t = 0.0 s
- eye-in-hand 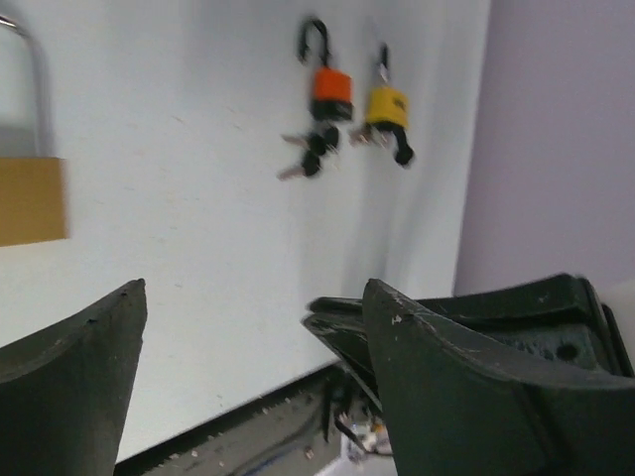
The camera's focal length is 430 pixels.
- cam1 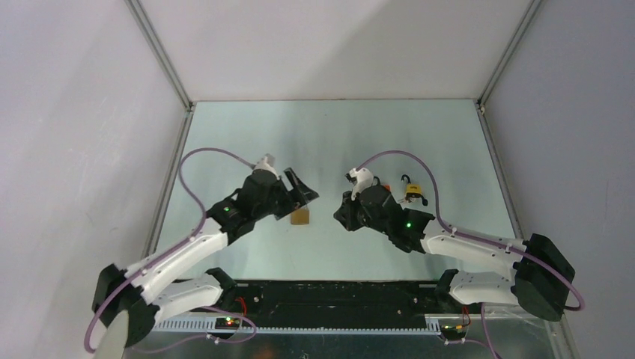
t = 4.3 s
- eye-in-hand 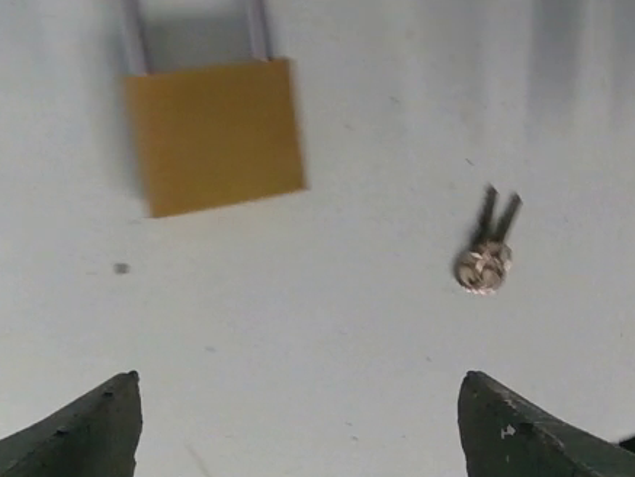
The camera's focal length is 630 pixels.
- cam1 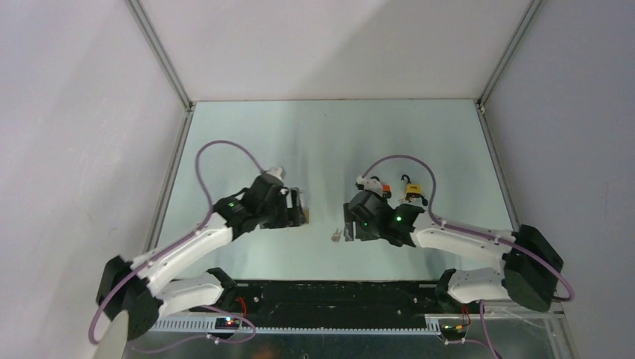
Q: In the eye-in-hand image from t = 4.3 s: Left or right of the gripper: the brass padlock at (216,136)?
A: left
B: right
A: A
